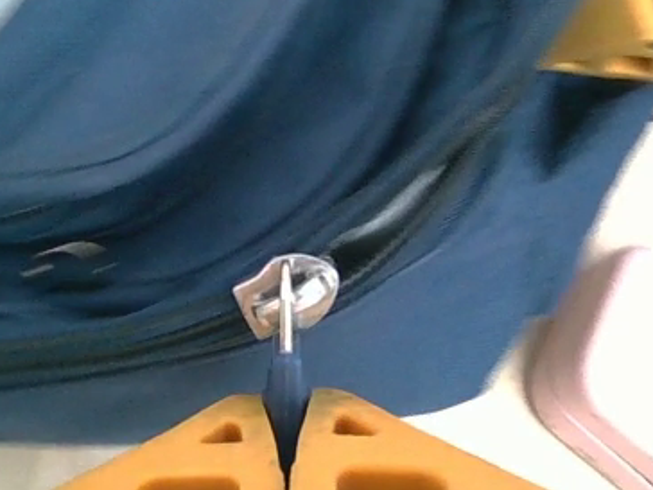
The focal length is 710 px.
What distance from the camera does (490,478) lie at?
0.07m

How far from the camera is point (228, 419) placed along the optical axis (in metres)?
0.09

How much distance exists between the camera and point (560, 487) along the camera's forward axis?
0.770 feet

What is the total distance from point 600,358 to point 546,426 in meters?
0.03

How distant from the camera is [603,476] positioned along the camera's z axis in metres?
0.24

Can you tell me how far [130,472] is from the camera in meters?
0.07

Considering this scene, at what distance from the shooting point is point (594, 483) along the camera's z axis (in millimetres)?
240

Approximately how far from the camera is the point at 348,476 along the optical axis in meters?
0.07

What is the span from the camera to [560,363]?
230 millimetres

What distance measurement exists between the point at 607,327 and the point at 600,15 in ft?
0.34

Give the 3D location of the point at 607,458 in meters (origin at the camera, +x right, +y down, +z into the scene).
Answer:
(0.087, 0.066, 0.232)

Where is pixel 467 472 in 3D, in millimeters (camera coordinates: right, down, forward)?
(14, 22, 73)

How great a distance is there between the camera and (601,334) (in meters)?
0.23

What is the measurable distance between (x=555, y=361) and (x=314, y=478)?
0.18 m

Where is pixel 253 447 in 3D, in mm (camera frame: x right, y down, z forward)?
(-8, 22, 78)

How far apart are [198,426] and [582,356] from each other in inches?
6.71
